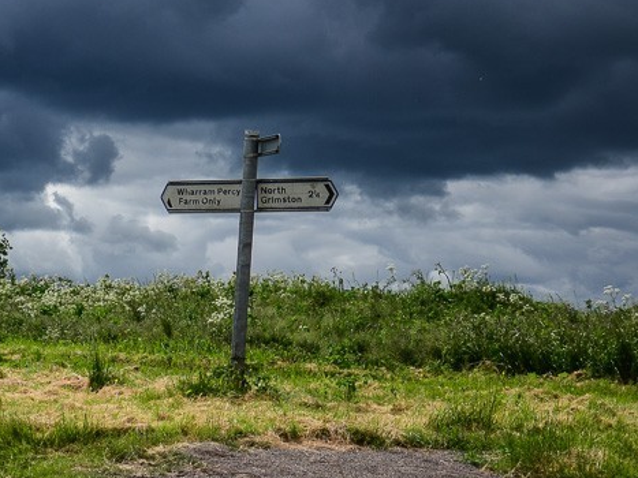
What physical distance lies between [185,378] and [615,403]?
257 inches

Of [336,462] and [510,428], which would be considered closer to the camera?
[336,462]

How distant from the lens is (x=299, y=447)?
34.5 feet

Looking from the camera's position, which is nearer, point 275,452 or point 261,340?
point 275,452

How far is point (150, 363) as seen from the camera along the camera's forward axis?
19.1 metres

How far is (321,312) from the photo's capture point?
26659 millimetres

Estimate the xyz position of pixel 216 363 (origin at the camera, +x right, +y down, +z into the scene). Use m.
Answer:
(-1.92, 2.35, 18.79)

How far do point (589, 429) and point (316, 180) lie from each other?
4722 millimetres

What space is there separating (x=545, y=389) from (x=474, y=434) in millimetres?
6079

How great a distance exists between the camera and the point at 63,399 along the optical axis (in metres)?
13.3

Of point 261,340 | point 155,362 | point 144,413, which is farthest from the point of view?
point 261,340

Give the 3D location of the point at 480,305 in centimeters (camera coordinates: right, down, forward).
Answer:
(424, 176, 2704)

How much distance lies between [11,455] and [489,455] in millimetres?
4853

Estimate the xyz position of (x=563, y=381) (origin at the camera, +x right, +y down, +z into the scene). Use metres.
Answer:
(4.44, 2.61, 18.74)

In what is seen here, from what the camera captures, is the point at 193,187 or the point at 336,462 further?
the point at 193,187

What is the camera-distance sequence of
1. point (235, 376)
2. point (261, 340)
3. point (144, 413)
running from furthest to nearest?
point (261, 340)
point (235, 376)
point (144, 413)

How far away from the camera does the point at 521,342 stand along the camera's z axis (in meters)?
21.0

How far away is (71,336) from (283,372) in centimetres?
828

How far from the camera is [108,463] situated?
362 inches

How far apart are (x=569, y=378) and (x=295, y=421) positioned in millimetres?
9069

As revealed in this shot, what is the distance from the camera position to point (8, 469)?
9088 mm

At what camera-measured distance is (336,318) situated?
83.0 feet

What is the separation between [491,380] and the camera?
734 inches
